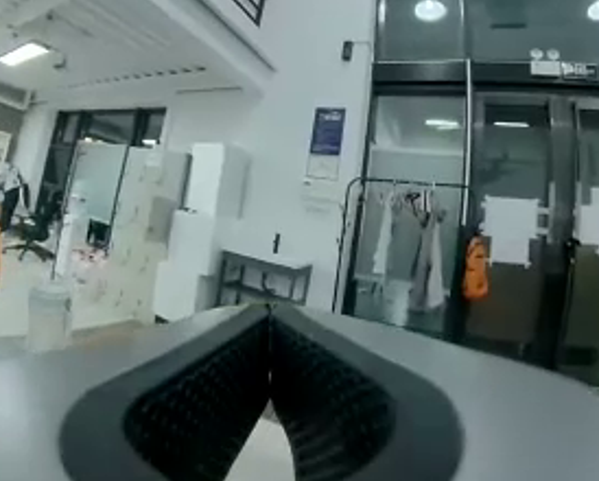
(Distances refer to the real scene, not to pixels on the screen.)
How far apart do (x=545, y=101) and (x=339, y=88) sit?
1851mm

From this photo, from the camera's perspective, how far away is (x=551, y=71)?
221.7 cm

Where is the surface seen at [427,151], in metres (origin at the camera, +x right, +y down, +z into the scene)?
(1.158, -0.749, 2.794)

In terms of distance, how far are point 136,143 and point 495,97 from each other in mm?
4409

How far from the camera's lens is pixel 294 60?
2922 millimetres

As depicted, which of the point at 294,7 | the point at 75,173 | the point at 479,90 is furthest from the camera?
the point at 75,173

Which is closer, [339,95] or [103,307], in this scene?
[339,95]

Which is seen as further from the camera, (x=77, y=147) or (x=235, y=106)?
(x=77, y=147)

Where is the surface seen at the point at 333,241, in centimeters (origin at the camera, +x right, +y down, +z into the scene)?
(28.4, 1.4, 280.9)

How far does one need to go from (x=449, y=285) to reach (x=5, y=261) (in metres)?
5.217

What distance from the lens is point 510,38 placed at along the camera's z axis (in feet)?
8.005

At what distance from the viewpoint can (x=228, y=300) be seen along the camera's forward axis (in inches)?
118.98

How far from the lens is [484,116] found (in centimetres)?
255.1

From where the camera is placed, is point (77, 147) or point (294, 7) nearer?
point (294, 7)

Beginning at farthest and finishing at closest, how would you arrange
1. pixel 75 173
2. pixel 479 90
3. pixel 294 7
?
pixel 75 173
pixel 294 7
pixel 479 90

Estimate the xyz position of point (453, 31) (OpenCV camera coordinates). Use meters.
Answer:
(1.563, -1.938, 2.631)

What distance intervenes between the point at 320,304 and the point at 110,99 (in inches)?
158.25

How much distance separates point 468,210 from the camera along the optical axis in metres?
2.608

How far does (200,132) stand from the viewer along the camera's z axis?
3.357 meters

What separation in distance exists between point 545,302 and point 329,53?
9.532 ft

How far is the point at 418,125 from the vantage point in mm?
2810

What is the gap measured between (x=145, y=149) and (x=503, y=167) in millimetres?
3420

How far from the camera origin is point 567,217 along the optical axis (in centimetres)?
234.4
